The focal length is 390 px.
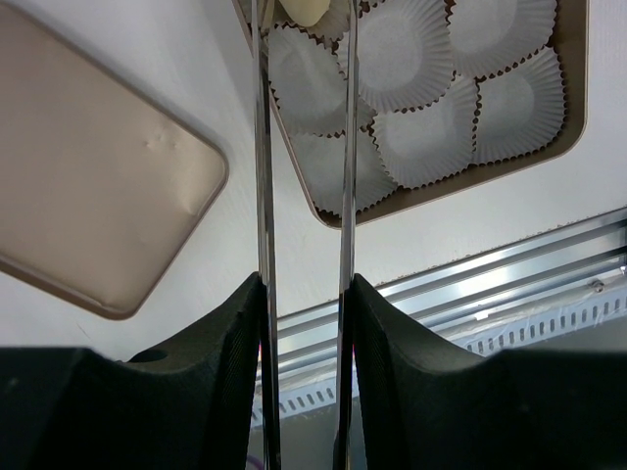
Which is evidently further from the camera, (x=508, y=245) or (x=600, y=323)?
(x=600, y=323)

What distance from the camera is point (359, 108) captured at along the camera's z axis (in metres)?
0.26

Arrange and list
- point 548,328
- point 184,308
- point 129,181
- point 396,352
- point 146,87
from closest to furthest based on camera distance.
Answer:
point 396,352 → point 146,87 → point 129,181 → point 184,308 → point 548,328

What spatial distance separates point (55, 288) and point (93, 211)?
0.287 feet

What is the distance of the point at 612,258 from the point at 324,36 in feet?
1.11

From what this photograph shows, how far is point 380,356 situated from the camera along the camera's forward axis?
0.08m

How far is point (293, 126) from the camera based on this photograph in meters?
0.25

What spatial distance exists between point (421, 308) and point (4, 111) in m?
0.37

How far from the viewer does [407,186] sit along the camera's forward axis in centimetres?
27.7

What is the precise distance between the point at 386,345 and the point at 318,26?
21.3 centimetres

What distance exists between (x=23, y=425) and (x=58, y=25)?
0.29 meters

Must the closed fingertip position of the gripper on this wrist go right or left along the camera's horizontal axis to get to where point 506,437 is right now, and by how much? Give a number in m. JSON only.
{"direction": "right", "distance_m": 0.023}

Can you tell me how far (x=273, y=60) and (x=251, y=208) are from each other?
116mm

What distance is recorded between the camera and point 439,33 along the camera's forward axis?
23.5 cm

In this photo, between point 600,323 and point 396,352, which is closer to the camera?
point 396,352

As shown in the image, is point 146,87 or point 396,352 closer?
point 396,352

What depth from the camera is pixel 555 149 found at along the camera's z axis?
0.25 m

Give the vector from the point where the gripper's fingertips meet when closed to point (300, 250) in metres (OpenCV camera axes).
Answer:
(-0.009, -0.007, 0.184)

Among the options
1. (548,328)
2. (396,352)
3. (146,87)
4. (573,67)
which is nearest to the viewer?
(396,352)

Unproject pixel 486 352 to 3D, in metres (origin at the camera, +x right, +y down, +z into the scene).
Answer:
(0.181, 0.121, 0.403)

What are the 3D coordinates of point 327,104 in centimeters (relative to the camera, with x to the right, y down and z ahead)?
(0.9, -8.8, 25.5)

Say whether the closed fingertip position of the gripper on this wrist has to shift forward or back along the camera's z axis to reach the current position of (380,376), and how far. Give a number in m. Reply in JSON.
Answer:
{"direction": "back", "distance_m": 0.066}

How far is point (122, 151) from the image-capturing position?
0.28 m

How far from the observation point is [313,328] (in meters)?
0.37

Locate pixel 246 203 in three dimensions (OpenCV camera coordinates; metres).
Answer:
(-0.055, -0.027, 0.309)

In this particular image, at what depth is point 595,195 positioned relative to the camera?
329 millimetres

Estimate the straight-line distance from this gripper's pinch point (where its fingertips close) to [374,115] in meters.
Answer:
0.15
